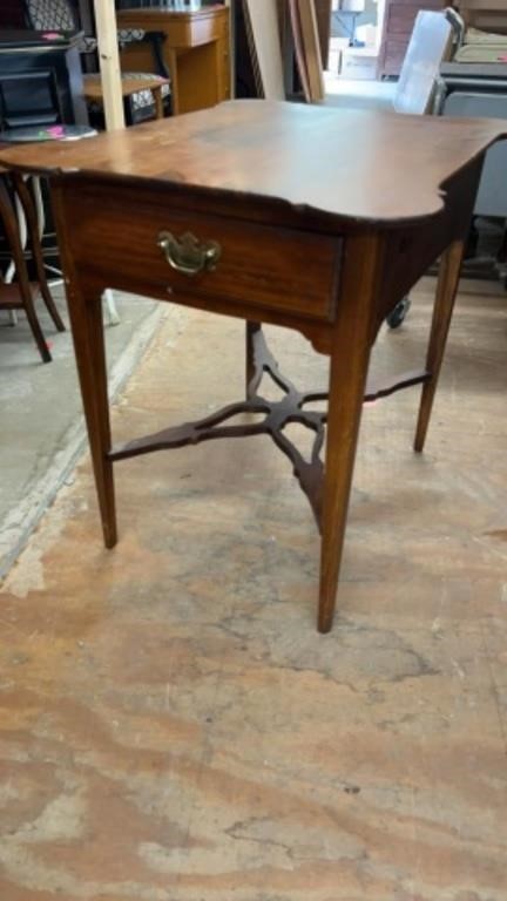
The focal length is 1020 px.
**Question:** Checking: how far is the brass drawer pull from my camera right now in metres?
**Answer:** The depth of the brass drawer pull is 1.64 m.

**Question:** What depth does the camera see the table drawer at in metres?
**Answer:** Along the camera's viewing axis, the table drawer is 1.60 m out.

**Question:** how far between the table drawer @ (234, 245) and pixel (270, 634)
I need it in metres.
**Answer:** A string stretched from the table drawer @ (234, 245) to pixel (270, 634) would measure 0.78 m.

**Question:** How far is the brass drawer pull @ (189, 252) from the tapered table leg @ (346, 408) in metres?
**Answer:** Measured point to point, the brass drawer pull @ (189, 252) and the tapered table leg @ (346, 408) are 0.36 m apart.

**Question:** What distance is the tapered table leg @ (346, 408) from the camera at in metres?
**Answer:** The range from the camera to the tapered table leg @ (346, 408) is 1.66 m.

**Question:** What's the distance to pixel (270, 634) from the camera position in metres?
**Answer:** Pixel (270, 634) has a depth from the camera of 1.99 m.

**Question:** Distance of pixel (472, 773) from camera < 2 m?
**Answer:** Yes.

